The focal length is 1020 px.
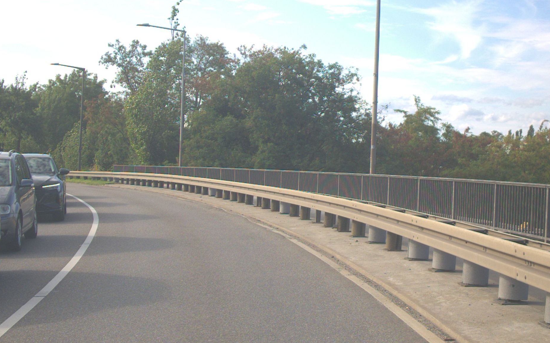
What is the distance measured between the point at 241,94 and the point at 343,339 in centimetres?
4880

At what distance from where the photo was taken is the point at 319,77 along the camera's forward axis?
59.0 metres

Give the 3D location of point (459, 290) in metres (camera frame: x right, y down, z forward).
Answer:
(1.96, 1.26, 10.85)

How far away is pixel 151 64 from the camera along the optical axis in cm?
7002

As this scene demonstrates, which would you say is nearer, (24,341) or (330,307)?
(24,341)

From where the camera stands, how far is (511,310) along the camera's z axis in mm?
9412

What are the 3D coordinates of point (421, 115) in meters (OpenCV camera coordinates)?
(10.41, -3.93, 72.46)

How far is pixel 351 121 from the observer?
5758cm

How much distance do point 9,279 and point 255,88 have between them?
45.0 metres

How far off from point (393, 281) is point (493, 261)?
8.20ft

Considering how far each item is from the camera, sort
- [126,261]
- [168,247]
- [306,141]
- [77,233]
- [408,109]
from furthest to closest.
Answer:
[408,109] → [306,141] → [77,233] → [168,247] → [126,261]

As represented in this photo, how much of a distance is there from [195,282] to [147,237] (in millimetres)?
6955

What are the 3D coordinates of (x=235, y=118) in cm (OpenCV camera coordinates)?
(-227, -305, 5913)

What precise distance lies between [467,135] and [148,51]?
2190 centimetres

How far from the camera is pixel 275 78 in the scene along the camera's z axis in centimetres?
5725

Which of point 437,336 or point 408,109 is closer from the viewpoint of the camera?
point 437,336

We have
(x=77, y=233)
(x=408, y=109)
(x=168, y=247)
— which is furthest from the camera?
(x=408, y=109)

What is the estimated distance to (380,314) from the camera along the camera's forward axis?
9.85m

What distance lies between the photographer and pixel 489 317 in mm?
9082

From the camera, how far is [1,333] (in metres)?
8.73

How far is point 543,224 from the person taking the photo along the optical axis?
1654 cm

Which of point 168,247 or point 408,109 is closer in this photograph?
point 168,247

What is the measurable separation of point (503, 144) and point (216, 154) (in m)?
18.4
